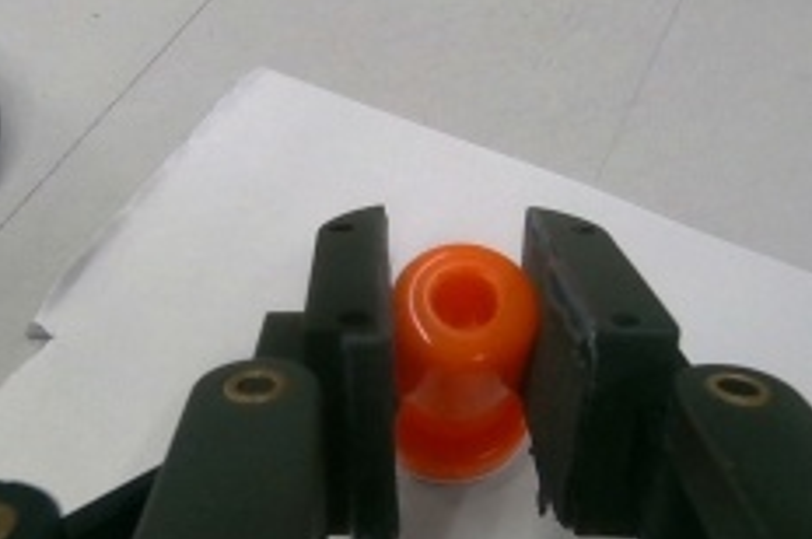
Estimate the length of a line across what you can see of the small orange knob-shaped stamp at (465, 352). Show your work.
Real size ≈ 3.1 cm
Edges: (465, 246), (465, 477)
Apparent size = 477 - 246 = 231 px
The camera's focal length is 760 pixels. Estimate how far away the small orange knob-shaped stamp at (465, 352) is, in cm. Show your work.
Distance from the camera = focal length × real size / apparent size = 760 × 3.1 / 231 = 10.2 cm
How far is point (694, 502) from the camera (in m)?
0.070
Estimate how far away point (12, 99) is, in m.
0.147
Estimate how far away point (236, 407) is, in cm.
7.1
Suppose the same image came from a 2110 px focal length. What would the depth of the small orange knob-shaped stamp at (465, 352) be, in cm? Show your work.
Distance from the camera = focal length × real size / apparent size = 2110 × 3.1 / 231 = 28.3 cm
